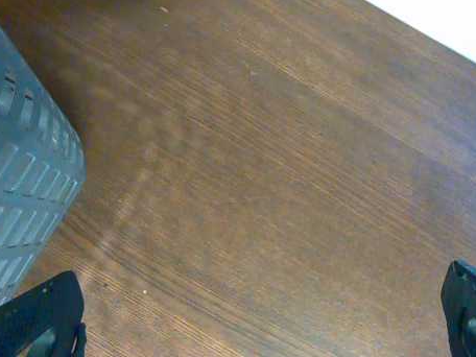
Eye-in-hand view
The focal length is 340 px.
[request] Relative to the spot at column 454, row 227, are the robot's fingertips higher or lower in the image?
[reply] lower
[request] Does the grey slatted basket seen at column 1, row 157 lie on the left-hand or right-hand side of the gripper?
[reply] left
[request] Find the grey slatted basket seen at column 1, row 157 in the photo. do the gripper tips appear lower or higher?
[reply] lower
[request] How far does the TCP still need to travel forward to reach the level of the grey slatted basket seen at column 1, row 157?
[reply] 9.4 cm
